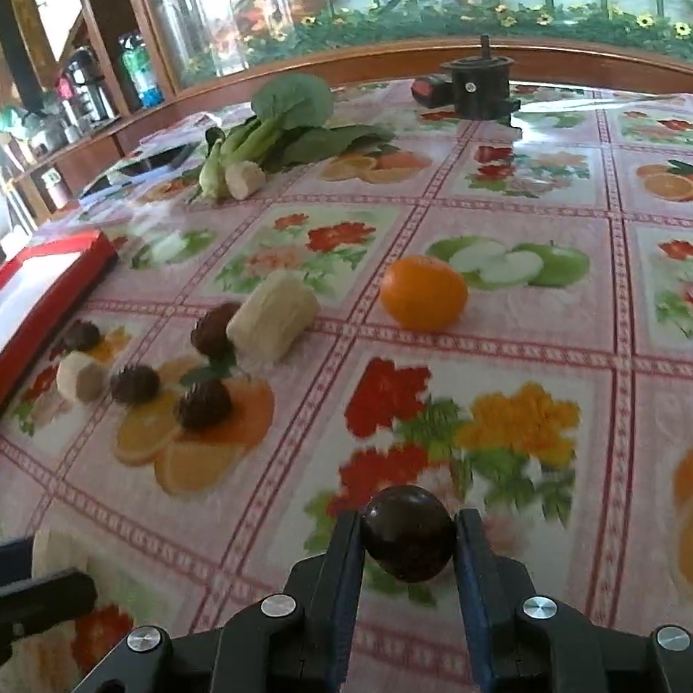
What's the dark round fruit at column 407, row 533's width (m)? Maybe 0.027 meters.
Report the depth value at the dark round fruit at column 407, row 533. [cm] It's 10.9 centimeters away.
